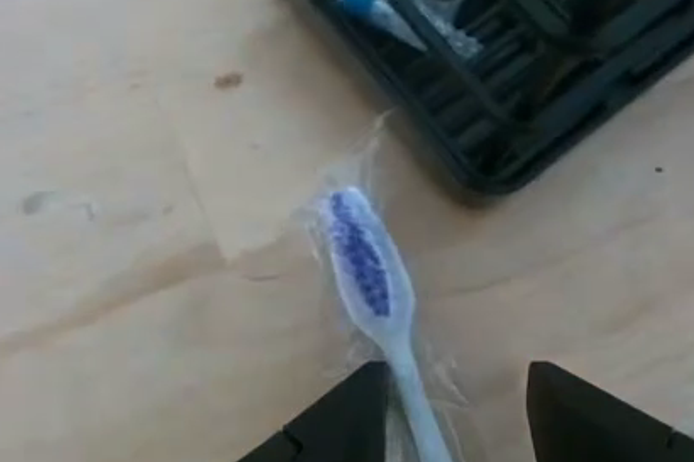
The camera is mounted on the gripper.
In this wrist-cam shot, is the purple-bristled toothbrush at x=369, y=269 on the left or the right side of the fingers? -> Pretty sure it's left.
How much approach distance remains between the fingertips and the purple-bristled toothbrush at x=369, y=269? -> Estimated 8 millimetres.
